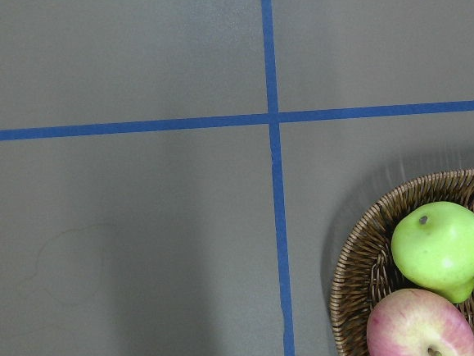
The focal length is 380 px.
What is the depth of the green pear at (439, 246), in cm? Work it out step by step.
Physical size ~ 7.3 cm
Edges: (420, 285), (460, 205)
Size in pixels = sqrt((460 - 420)**2 + (285 - 205)**2) = 89 px
Depth = focal length * physical size / size in pixels = 380 * 7.3 / 89 = 31.2 cm
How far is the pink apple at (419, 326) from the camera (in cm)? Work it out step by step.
Physical size ~ 7.6 cm
Edges: (367, 326), (469, 326)
Size in pixels = 469 - 367 = 102 px
Depth = focal length * physical size / size in pixels = 380 * 7.6 / 102 = 28.3 cm
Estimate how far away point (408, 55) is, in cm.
37.2
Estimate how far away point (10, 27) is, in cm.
35.9
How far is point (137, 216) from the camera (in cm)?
35.6
